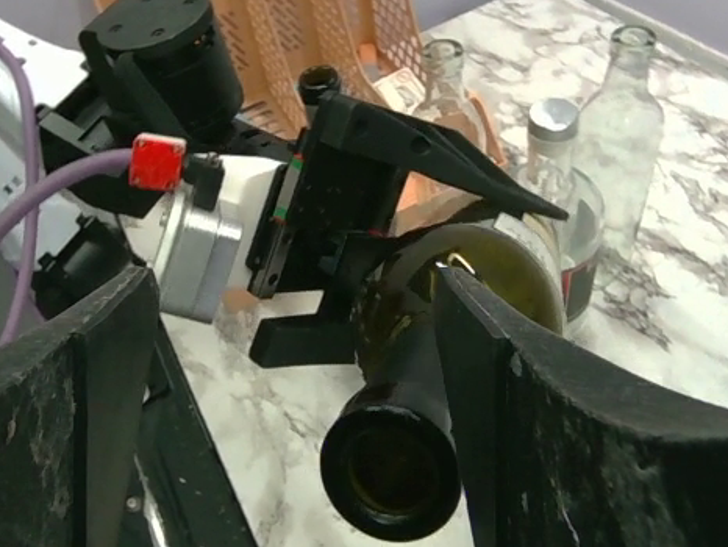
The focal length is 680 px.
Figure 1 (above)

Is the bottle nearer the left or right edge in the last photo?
right
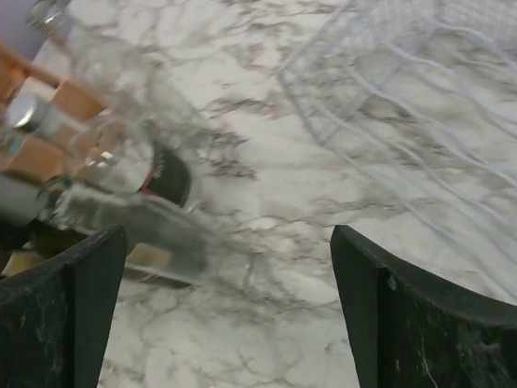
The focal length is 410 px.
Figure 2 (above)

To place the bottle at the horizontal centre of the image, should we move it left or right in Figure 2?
right
